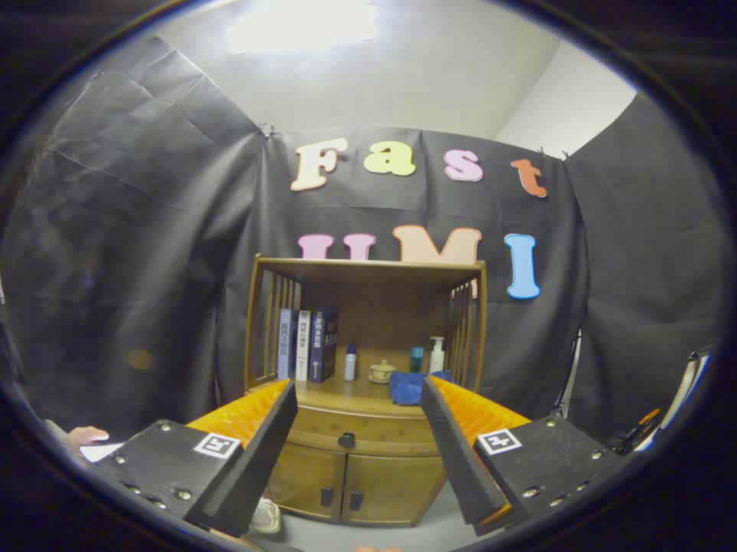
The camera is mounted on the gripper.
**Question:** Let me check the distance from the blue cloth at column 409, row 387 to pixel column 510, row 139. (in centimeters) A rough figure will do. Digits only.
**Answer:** 167

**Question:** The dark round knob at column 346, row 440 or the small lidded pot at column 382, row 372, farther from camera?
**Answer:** small lidded pot

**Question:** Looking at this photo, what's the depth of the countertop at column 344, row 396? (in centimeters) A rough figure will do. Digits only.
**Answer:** 56

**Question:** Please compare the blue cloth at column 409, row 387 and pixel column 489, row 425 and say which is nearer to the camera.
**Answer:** pixel column 489, row 425

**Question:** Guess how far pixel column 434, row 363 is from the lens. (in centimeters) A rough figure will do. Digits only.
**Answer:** 73

